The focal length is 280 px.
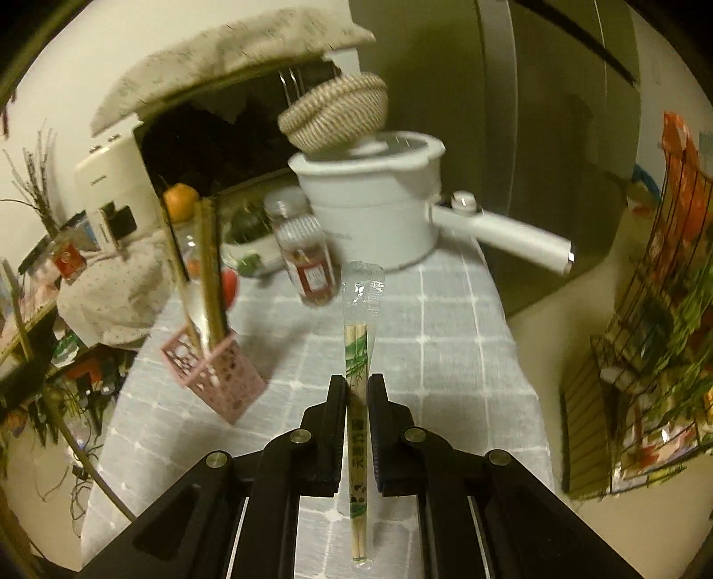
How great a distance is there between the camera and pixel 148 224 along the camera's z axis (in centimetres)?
51.5

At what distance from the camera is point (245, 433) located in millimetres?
268

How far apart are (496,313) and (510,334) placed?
0.04 m

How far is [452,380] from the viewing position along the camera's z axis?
280mm

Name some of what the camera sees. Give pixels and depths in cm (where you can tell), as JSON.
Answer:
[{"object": "long handle", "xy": [504, 236], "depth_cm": 29.6}, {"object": "white pot", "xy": [379, 196], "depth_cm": 31.7}, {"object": "wire rack", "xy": [655, 334]}, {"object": "red-labelled jar", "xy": [308, 254], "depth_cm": 32.6}, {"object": "grey checked tablecloth", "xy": [446, 348], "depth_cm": 31.0}, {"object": "pink holder", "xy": [214, 379], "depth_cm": 23.7}]

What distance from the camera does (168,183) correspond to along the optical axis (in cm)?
42.5

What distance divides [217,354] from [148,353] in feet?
0.88

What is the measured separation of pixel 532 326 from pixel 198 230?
80.4 cm

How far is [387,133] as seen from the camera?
38.6cm

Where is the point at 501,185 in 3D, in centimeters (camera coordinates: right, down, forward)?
(25.3, -22.6, 40.0)

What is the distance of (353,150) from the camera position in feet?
1.12

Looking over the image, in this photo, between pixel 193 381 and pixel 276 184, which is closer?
pixel 193 381

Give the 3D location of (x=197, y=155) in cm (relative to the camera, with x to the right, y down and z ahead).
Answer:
(-32.7, -32.1, 42.0)

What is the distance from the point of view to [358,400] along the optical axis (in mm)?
105

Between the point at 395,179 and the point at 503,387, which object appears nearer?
the point at 503,387

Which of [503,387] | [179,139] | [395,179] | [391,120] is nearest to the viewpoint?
[503,387]

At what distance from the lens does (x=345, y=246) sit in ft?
1.26

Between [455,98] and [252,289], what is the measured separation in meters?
0.53
